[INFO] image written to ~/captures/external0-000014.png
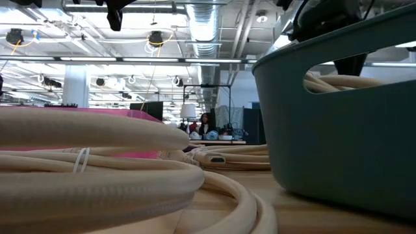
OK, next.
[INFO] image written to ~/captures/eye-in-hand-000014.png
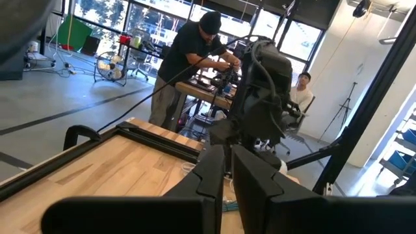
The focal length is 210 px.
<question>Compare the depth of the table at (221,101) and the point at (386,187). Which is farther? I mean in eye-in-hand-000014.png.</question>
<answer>The point at (386,187)</answer>
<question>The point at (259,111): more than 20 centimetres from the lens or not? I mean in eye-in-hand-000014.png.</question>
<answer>Yes</answer>
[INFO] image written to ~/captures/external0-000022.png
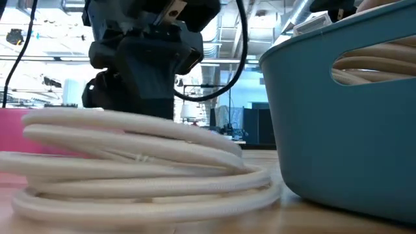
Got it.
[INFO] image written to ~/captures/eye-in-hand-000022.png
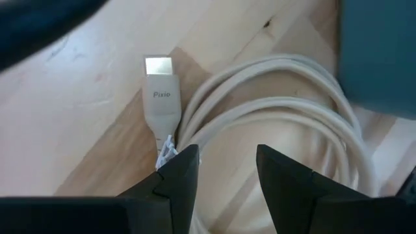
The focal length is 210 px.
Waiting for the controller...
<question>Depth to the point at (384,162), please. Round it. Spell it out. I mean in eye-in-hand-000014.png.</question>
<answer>Three hundred eighty-four centimetres</answer>
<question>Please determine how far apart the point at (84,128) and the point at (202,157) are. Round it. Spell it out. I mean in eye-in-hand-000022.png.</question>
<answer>Six centimetres</answer>
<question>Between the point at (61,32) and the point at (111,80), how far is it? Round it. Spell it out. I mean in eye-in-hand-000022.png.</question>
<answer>Three centimetres</answer>
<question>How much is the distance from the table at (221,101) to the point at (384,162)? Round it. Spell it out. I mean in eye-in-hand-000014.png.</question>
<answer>Three hundred seventy-nine centimetres</answer>
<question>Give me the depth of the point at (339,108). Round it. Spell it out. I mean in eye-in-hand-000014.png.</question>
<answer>Four hundred forty-five centimetres</answer>
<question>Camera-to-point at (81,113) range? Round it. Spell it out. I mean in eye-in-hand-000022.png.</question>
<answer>Eleven centimetres</answer>
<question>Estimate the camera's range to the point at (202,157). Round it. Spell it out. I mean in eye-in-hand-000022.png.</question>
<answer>Twelve centimetres</answer>
